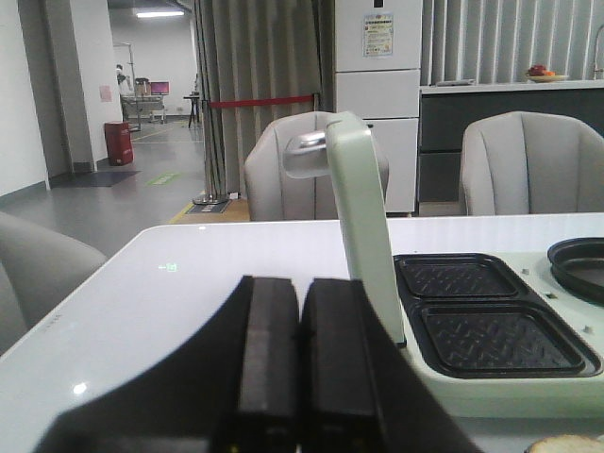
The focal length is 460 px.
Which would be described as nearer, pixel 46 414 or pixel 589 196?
pixel 46 414

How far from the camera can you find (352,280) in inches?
4.50

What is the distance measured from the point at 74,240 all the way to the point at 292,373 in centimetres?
77.4

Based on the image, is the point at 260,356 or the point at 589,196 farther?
the point at 589,196

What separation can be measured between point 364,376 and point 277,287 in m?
0.04

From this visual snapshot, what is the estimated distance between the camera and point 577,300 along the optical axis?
45.5 centimetres

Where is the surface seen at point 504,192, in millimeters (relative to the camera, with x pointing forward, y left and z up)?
(1368, -592, 37)

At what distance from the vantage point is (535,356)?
14.94 inches

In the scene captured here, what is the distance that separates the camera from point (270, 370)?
8.1 cm

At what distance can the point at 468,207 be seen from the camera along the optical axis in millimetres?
1282

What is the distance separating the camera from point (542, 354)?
38.2 cm

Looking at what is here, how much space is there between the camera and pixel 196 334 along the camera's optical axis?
0.09 m

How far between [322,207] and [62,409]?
1238 millimetres

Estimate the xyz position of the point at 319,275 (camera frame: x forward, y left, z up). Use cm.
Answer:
(67.8, -2.4, -10.2)

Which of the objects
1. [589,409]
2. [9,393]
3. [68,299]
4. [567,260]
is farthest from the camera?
[68,299]

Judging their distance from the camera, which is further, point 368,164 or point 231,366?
point 368,164

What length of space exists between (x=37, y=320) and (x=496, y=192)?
1191 millimetres

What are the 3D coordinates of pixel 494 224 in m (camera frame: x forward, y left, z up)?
(0.879, -0.361, -0.035)

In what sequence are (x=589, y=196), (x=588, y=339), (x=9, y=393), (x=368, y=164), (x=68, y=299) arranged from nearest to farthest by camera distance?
(x=368, y=164) < (x=588, y=339) < (x=9, y=393) < (x=68, y=299) < (x=589, y=196)

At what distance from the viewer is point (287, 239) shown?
83.5cm

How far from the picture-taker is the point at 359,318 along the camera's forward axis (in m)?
0.10

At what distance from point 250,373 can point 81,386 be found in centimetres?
44.7

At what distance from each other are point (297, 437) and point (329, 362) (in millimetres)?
14
